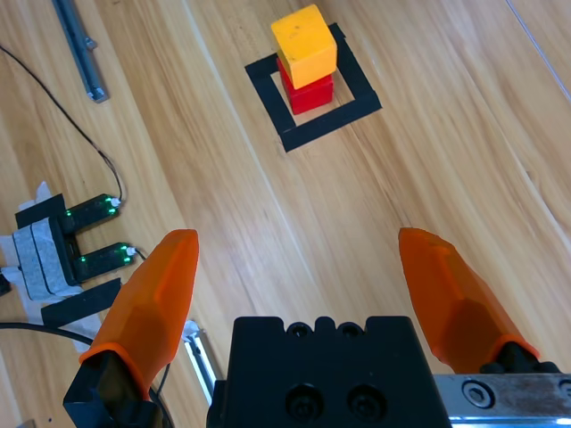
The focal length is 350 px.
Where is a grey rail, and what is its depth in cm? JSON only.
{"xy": [78, 40], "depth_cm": 36.3}
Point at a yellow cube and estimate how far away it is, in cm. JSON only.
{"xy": [305, 45], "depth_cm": 26.7}
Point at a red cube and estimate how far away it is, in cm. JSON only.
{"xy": [309, 92], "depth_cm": 30.9}
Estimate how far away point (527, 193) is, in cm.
31.4
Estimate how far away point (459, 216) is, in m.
0.318
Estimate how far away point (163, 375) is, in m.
0.326
